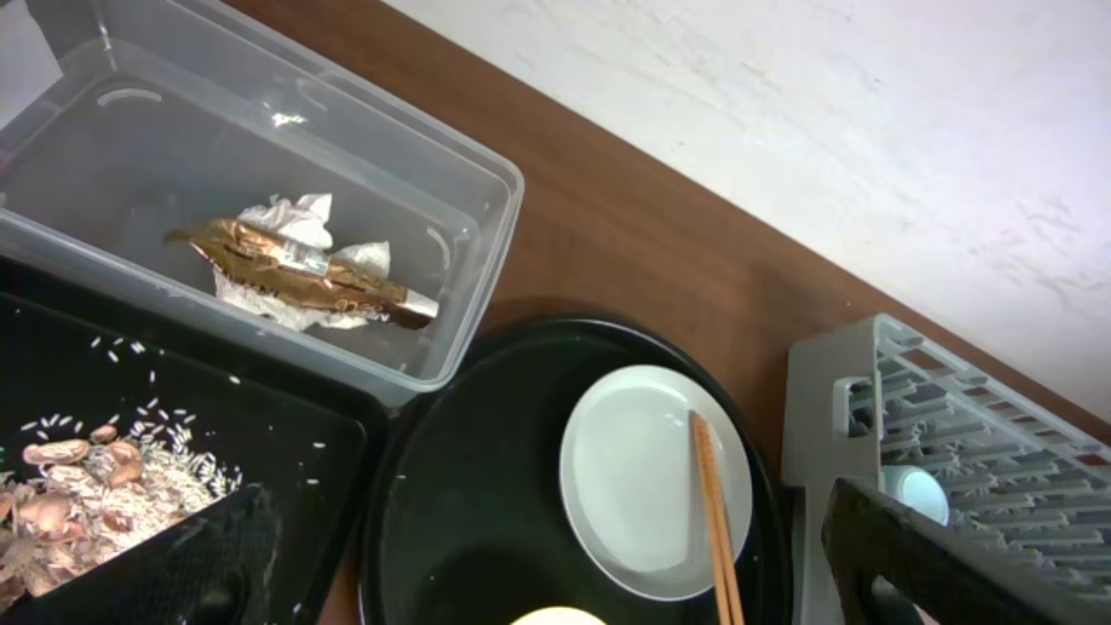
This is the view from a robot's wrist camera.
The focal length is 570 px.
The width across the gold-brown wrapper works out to 1.6 inches.
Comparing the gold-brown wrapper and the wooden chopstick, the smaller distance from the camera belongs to the gold-brown wrapper.
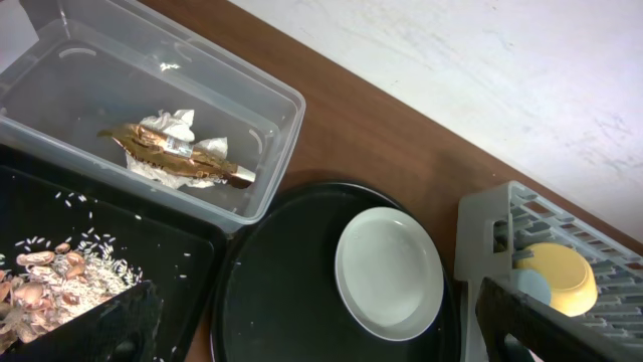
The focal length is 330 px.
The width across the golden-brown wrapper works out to 1.6 inches.
